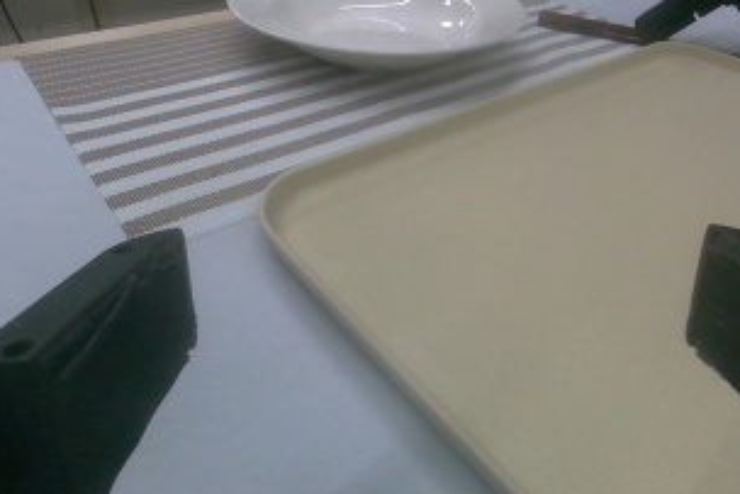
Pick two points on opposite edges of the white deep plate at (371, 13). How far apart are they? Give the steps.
Actual span: about 20.1 cm
Edge pixels: (237, 14), (524, 14)
Span in the image = 524 - 237 = 287 px
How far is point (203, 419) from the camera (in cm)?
15.8
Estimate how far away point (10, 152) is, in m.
0.265
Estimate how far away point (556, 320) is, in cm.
19.3
